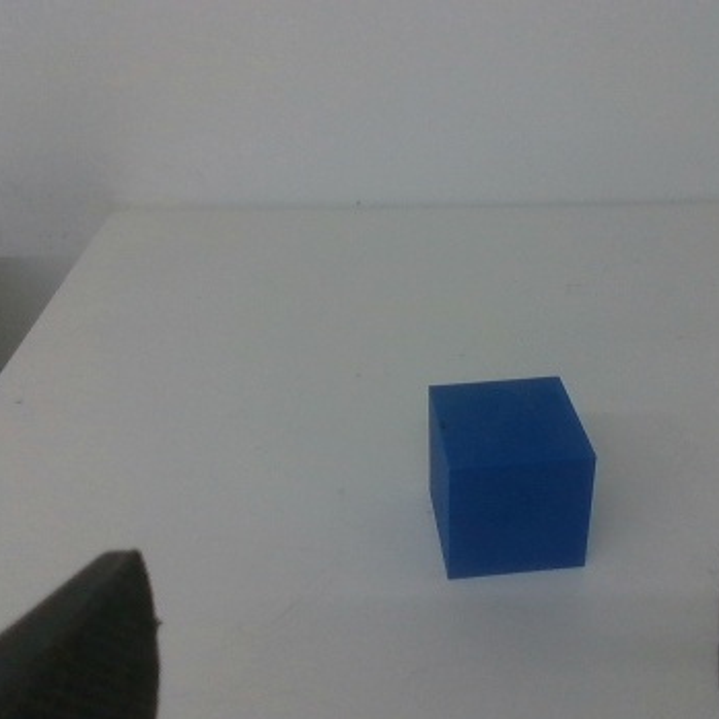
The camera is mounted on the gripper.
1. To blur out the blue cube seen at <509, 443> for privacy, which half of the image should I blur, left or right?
right
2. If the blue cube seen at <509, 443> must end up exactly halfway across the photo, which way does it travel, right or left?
left
